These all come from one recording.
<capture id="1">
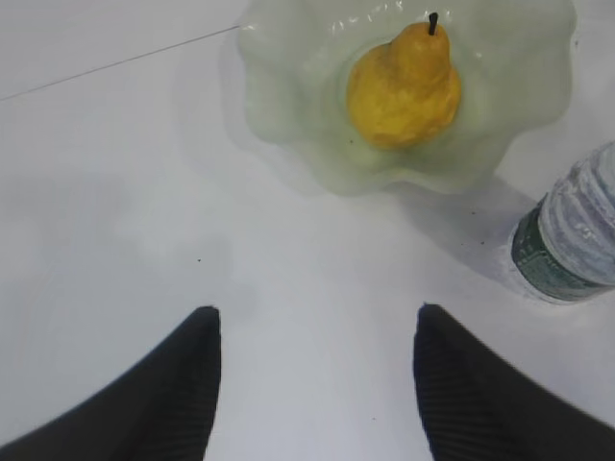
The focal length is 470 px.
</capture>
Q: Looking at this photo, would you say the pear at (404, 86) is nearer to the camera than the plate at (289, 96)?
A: Yes.
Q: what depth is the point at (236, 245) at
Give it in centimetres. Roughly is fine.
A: 34
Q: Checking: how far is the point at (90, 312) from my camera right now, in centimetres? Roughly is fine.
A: 34
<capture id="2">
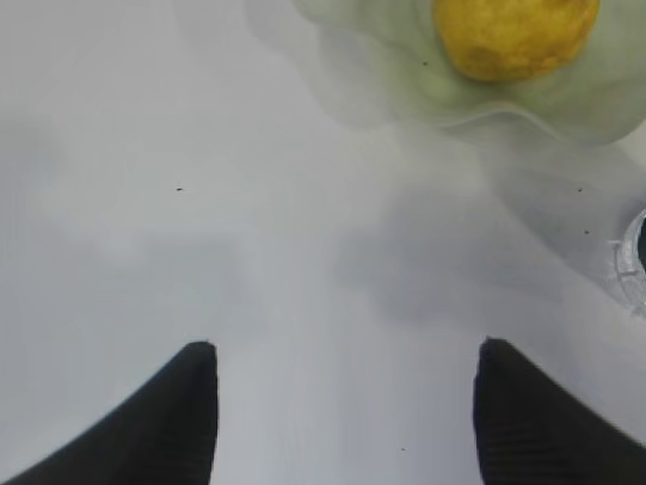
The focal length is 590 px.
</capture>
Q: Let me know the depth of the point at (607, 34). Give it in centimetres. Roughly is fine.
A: 30
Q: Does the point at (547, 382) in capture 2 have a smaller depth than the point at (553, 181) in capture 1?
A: Yes.
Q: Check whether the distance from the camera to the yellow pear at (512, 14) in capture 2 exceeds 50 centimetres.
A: No.
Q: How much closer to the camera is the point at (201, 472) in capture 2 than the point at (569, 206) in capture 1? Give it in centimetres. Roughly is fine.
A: 9
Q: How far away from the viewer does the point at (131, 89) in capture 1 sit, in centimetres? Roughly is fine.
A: 40
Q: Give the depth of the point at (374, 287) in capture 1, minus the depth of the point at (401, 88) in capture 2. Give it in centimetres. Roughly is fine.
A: 5
